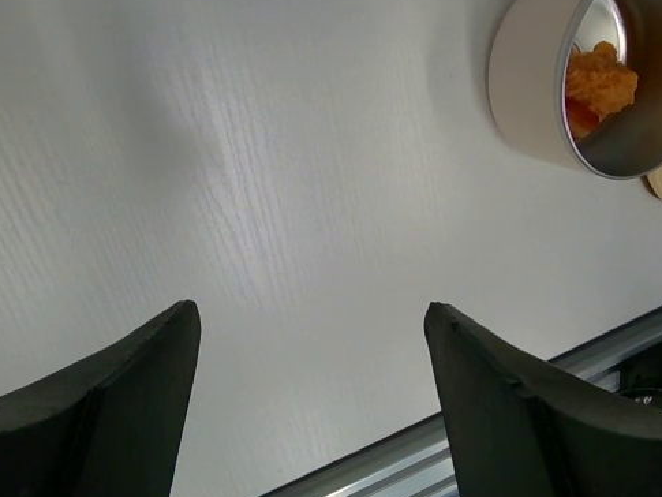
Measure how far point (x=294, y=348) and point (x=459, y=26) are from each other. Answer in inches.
Estimated: 8.2 in.
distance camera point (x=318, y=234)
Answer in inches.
Roughly 12.0 in.
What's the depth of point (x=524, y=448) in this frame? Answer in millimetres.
It's about 83 mm away.
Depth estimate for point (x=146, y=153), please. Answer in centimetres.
It's roughly 25.5 cm from the lens.
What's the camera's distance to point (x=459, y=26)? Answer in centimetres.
Roughly 29.7 cm from the viewpoint.
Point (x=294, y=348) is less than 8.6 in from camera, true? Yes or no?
No.
